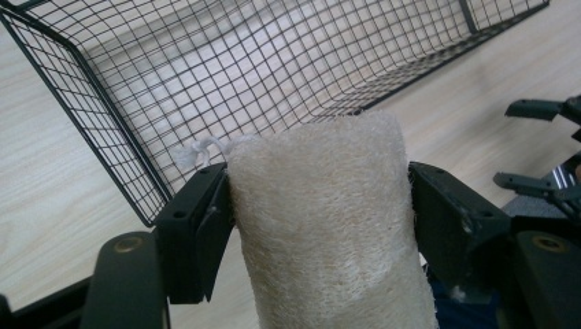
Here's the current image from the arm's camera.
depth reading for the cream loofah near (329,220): 3 in.
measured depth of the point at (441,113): 13 in.
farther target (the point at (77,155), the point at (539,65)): The point at (539,65).
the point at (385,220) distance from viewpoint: 3 in.
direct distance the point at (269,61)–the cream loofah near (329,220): 9 in.
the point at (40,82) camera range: 9 in.
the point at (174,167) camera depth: 10 in.
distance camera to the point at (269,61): 11 in.
